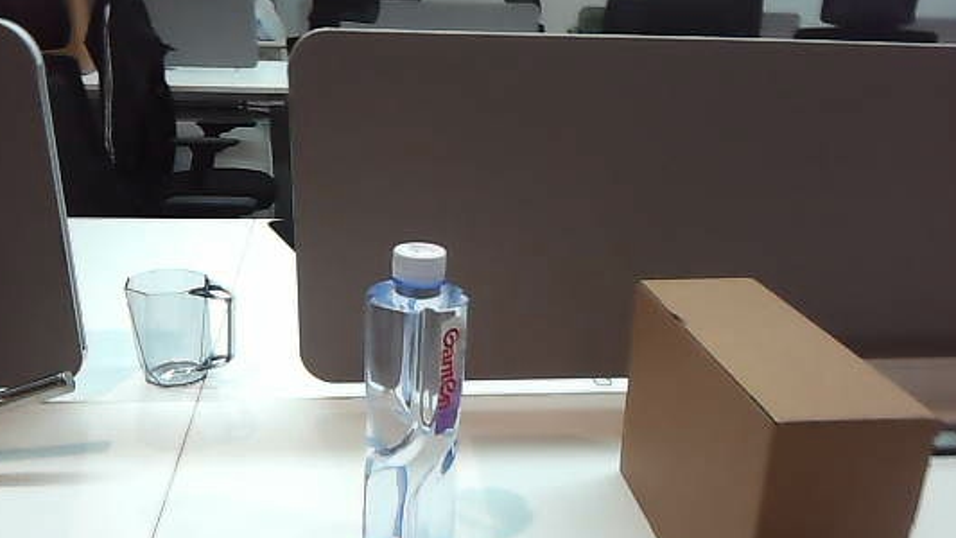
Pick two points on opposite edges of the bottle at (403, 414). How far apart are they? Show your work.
Actual size ≈ 5.8 cm
Opposite edges: (365, 414), (457, 415)
Size in the image = √((457 - 365)² + (415 - 414)²) = 92 px
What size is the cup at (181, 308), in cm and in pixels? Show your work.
Actual size ≈ 11.6 cm
Opposite edges: (173, 269), (196, 380)
Size in the image = √((196 - 173)² + (380 - 269)²) = 113 px
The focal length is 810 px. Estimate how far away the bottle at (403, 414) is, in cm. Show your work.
Depth = focal length · actual size / size in the image = 810 · 5.8 / 92 = 51.1 cm
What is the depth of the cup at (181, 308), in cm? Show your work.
Depth = focal length · actual size / size in the image = 810 · 11.6 / 113 = 83.2 cm
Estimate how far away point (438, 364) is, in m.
0.49
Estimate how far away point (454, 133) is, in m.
0.71
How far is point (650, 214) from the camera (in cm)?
75.9
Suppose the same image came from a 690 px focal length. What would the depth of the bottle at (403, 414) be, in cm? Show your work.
Depth = focal length · actual size / size in the image = 690 · 5.8 / 92 = 43.5 cm
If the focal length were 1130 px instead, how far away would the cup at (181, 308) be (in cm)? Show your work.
Depth = focal length · actual size / size in the image = 1130 · 11.6 / 113 = 116.0 cm
